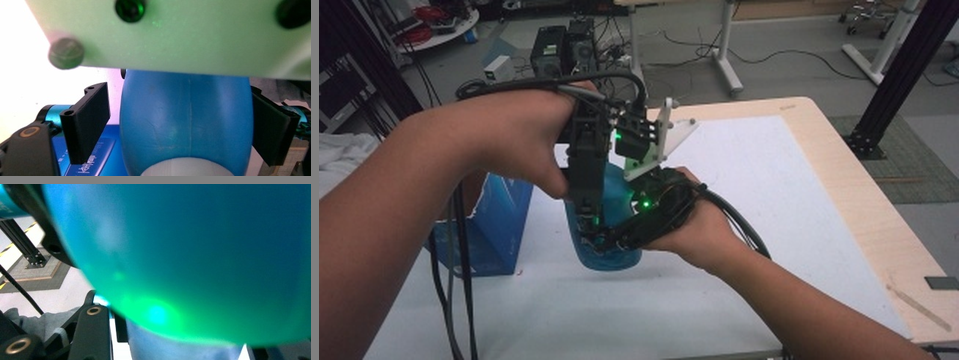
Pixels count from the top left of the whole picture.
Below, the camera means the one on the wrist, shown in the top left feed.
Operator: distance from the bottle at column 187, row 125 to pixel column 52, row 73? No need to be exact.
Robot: 13 inches.
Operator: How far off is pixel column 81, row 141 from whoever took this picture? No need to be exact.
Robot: 3 inches.
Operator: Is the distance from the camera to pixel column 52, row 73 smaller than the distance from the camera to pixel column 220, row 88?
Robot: Nope.
